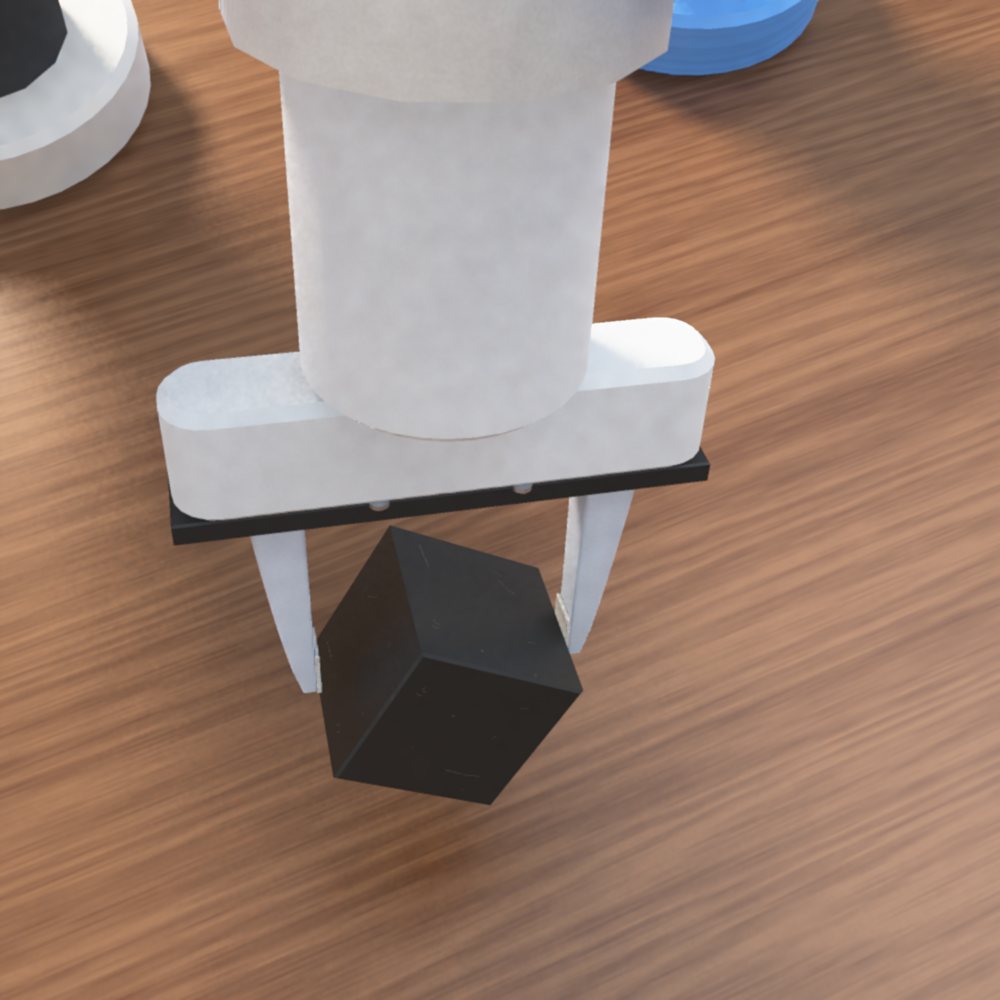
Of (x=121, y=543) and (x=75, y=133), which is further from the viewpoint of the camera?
(x=75, y=133)

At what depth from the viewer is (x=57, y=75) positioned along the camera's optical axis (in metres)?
0.55

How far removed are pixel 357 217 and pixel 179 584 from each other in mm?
270

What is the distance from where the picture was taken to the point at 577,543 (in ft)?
1.07

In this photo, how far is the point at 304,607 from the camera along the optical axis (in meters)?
0.32

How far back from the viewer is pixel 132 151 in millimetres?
574

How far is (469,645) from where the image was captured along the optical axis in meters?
0.32

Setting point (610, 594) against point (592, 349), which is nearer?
point (592, 349)

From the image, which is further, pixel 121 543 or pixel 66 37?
pixel 66 37

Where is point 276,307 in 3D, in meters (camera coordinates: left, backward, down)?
(0.093, -0.536, -0.080)

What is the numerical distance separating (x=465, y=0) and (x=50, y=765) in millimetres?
330

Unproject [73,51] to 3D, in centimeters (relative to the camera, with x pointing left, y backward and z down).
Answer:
(18.4, -55.4, -19.3)

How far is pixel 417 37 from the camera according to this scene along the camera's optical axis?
0.20 meters

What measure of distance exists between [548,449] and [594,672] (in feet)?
0.61

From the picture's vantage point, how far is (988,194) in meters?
0.58

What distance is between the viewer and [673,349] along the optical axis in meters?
0.29

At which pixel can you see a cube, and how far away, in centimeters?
(442,670), 31.6 centimeters

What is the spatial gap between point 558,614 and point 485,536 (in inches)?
5.45
